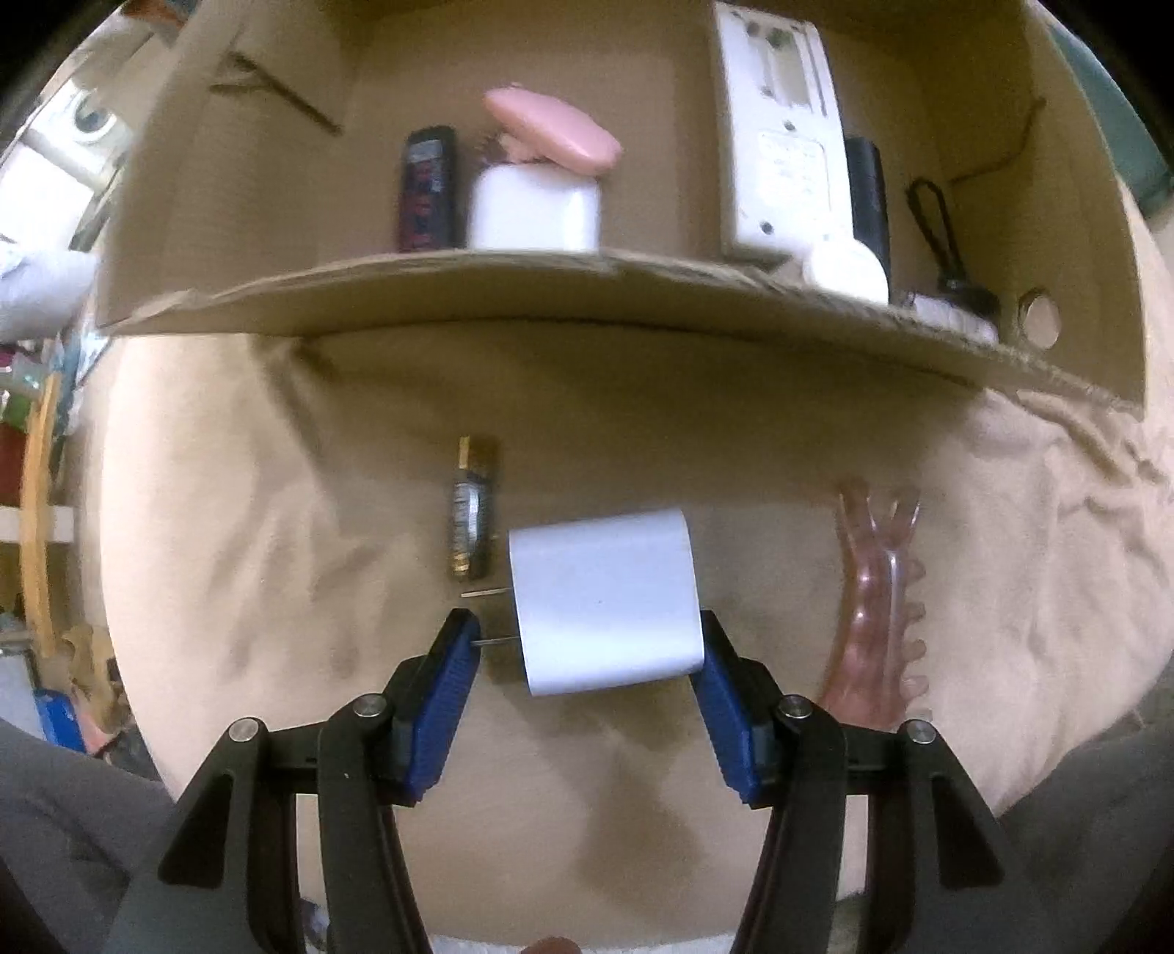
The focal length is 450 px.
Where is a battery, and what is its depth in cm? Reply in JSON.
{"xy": [472, 507], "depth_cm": 13.2}
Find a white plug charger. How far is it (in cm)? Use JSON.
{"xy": [604, 604], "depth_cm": 9.8}
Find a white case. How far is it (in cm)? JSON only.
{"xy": [534, 210], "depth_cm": 12.0}
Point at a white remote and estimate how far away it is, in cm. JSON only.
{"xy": [778, 140], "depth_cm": 10.6}
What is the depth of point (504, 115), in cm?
10.6
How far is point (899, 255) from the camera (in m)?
0.126
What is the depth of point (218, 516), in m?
0.135
